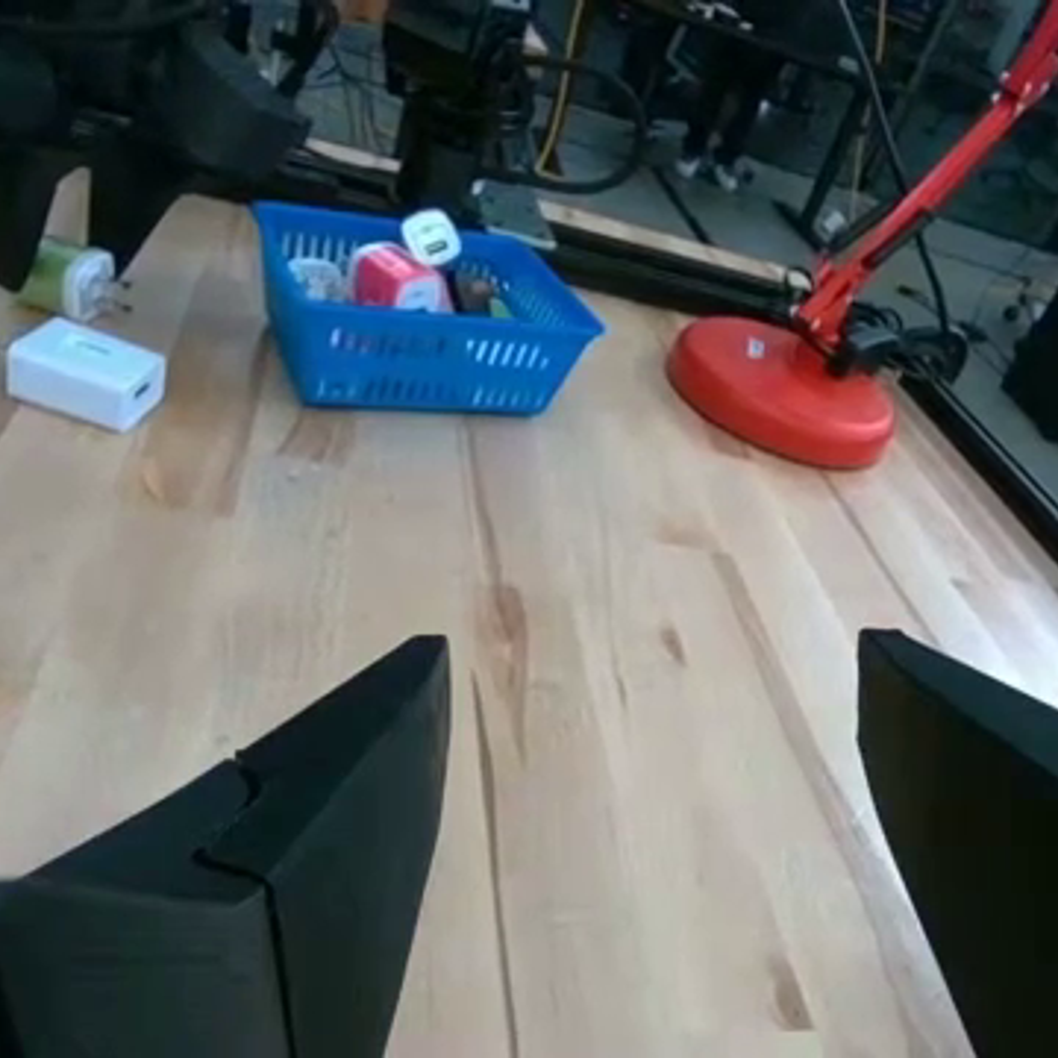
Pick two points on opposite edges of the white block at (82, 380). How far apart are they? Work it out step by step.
Actual size ≈ 3.6 cm
Opposite edges: (71, 416), (99, 333)
Size in pixels = √((99 - 71)² + (416 - 333)²) = 88 px
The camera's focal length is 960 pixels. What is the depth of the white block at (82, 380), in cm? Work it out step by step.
Depth = focal length × actual size / size in pixels = 960 × 3.6 / 88 = 39.3 cm
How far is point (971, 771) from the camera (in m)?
0.081
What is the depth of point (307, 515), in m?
0.374
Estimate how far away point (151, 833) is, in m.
0.063
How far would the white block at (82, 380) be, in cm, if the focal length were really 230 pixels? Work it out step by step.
Depth = focal length × actual size / size in pixels = 230 × 3.6 / 88 = 9.4 cm
